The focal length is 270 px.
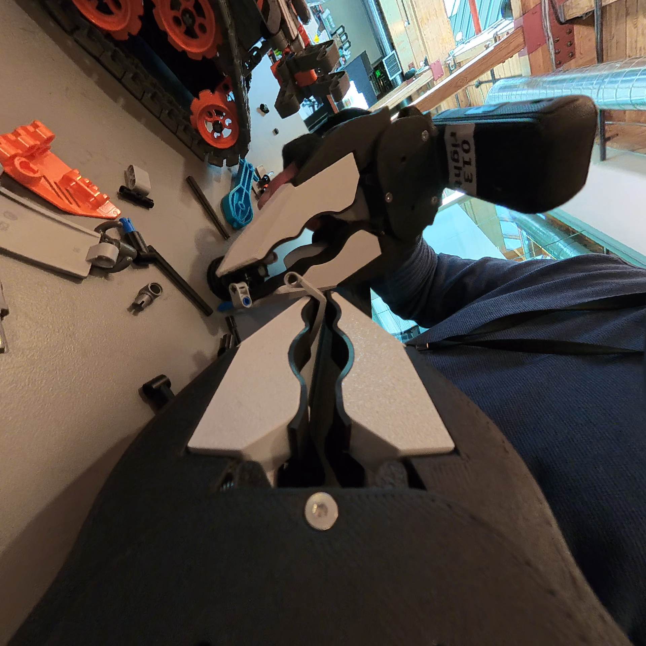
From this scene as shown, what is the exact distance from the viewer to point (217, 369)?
0.280 ft

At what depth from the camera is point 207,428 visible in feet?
0.222

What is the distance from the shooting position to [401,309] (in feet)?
1.425

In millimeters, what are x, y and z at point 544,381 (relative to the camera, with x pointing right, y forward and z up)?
(208, 254, -55)

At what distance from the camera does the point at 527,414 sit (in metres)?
0.236

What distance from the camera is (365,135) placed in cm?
15.2

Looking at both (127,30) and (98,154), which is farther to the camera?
(127,30)

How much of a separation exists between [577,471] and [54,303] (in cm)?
32.5

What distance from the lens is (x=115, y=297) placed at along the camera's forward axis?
0.121 meters

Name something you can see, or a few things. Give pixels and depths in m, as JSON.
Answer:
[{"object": "table", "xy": [70, 384], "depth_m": 0.097}, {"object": "tracked model", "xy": [168, 52], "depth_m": 0.190}, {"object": "thin grey panel", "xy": [322, 310], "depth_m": 0.126}]

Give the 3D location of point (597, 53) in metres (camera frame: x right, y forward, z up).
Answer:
(2.297, 2.266, 2.255)

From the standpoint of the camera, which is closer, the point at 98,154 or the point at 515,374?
the point at 98,154

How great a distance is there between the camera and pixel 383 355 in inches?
3.58

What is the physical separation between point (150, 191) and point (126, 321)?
87mm

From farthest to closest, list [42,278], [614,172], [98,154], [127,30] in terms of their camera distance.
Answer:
[614,172]
[127,30]
[98,154]
[42,278]

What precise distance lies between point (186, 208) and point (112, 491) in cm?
17.5

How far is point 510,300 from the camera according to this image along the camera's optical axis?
1.081 ft

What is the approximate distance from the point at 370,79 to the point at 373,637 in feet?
20.732
